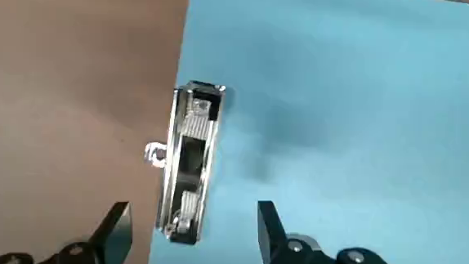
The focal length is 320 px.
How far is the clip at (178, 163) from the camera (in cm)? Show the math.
Actual size ≈ 9.2 cm
Endpoints: (165, 236), (193, 81)
Size in pixels = sqrt((193 - 165)^2 + (236 - 81)^2) = 158 px
Depth = focal length * actual size / size in pixels = 320 * 9.2 / 158 = 18.6 cm
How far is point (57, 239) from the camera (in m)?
0.235
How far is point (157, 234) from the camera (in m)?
0.207
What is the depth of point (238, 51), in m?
0.179
